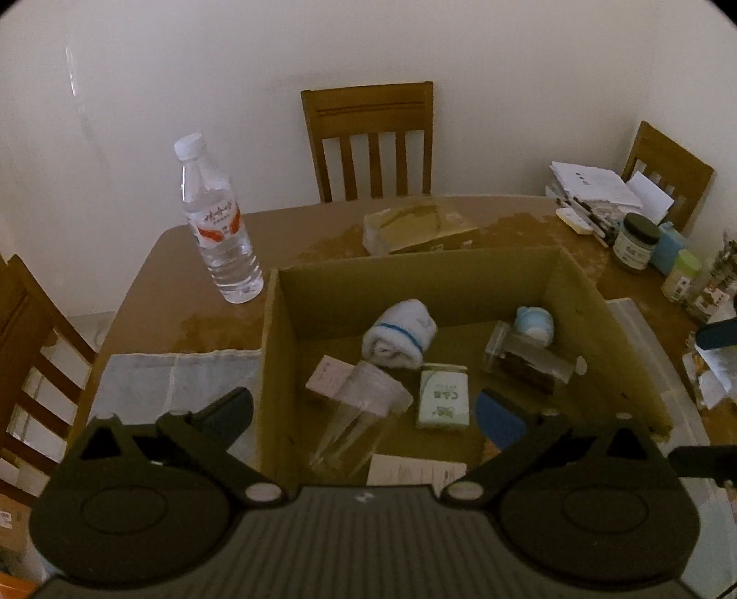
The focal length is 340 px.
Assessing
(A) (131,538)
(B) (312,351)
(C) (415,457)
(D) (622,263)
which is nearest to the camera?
(A) (131,538)

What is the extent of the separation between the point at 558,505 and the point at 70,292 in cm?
193.6

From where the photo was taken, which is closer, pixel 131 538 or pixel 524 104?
pixel 131 538

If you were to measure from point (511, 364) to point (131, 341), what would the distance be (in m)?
0.453

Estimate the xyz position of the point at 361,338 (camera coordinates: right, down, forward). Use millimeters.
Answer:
(-2, 29, 358)

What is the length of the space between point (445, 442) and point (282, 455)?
14.1 cm

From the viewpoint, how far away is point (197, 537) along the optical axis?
0.043 m

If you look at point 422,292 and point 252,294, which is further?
point 252,294

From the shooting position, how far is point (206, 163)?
297mm

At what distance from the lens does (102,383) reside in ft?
1.082

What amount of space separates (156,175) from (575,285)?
3.853ft

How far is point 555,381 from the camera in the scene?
0.278 m

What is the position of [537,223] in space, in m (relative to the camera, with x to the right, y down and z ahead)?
(0.295, -0.148, 0.516)

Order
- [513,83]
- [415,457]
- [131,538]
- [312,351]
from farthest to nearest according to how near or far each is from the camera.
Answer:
[513,83]
[312,351]
[415,457]
[131,538]

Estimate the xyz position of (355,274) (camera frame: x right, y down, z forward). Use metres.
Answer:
(-0.007, -0.032, 0.301)

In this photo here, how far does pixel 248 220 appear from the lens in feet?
1.821

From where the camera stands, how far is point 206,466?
0.066m

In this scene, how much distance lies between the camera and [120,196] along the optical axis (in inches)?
37.39

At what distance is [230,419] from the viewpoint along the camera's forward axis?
11.1cm

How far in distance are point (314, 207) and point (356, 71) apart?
533 millimetres

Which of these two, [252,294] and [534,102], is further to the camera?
[534,102]

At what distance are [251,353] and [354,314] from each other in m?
0.122

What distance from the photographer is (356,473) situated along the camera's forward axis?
26.1 cm
